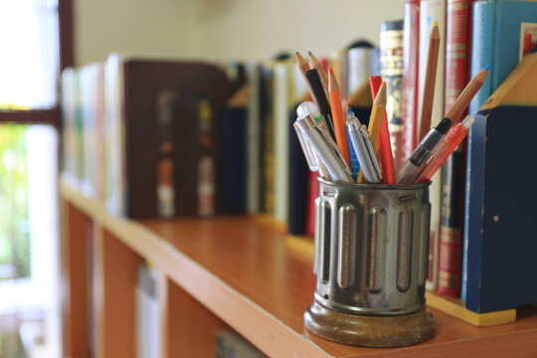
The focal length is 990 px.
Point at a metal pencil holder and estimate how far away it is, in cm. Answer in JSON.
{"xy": [372, 265], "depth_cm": 65.4}
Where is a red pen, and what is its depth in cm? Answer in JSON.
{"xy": [384, 138], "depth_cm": 66.6}
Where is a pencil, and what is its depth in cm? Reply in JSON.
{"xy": [430, 81], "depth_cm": 67.5}
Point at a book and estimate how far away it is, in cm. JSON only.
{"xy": [282, 134], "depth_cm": 109.5}
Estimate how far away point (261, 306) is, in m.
0.750
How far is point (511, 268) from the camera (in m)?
0.699
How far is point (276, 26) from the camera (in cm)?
145.6
